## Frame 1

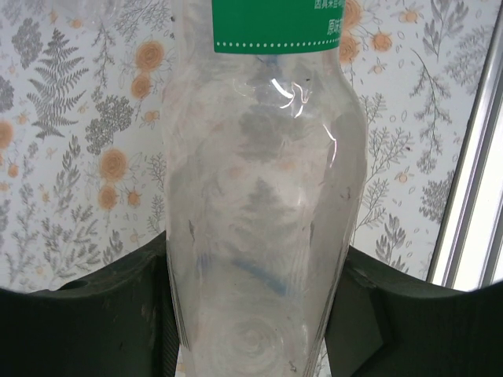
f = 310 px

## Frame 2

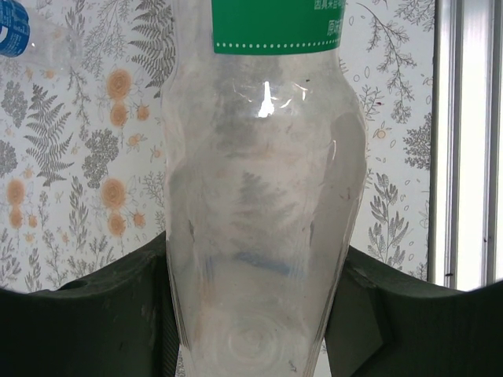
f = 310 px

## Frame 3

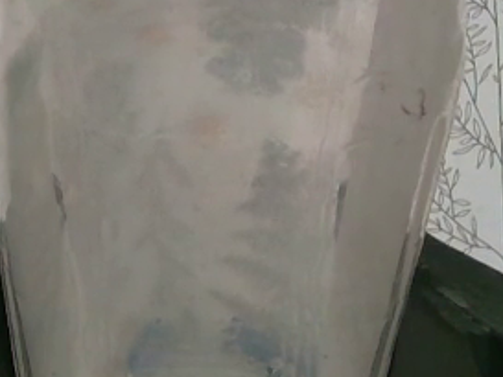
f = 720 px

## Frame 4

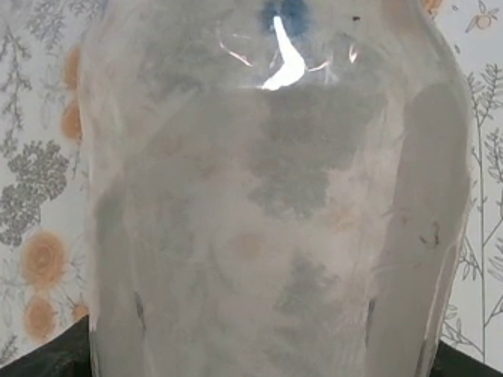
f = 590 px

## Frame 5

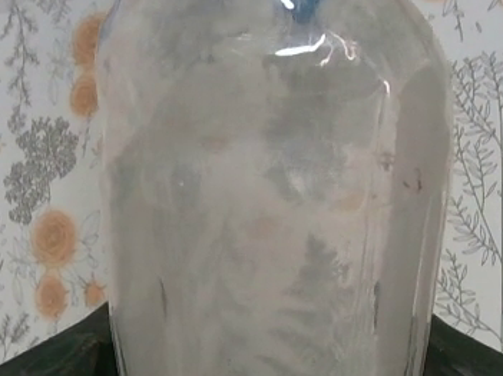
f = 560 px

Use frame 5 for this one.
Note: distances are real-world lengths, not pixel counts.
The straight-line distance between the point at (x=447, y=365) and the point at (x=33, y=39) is 17 inches.
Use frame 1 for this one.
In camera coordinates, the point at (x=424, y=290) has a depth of 3 inches.
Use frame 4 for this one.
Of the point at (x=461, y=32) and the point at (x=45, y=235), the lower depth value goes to the point at (x=461, y=32).
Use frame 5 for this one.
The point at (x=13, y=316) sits 16 inches from the camera.
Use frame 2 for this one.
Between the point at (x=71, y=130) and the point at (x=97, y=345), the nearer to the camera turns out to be the point at (x=97, y=345).
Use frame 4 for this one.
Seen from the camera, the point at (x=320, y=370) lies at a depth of 3 inches.
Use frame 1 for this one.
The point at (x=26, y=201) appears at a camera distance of 17 inches.
